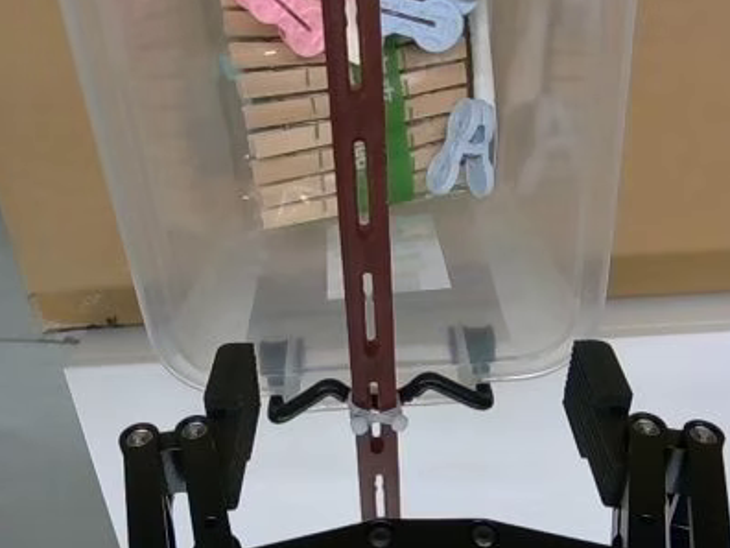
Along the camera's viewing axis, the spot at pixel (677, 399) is 47.2 cm out.
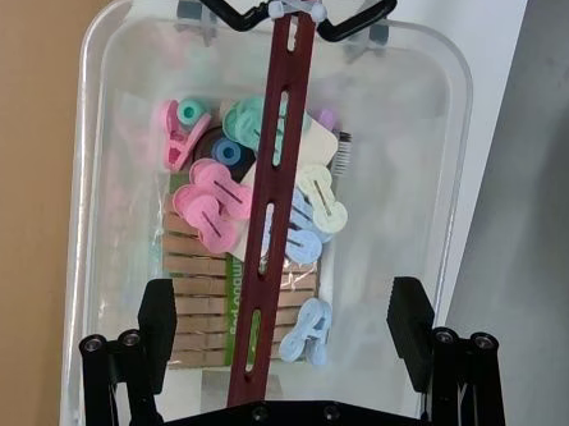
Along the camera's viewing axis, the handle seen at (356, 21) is 23.9 cm out.
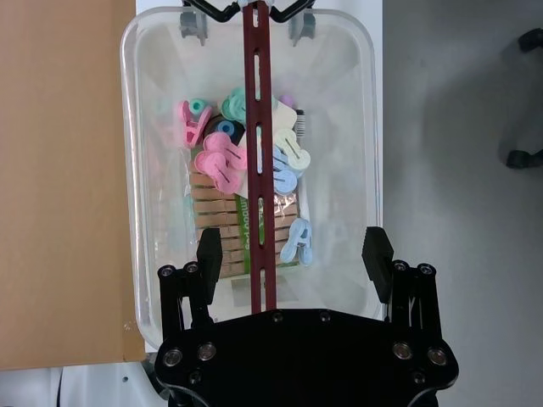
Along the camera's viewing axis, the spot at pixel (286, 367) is 10.5 cm out.
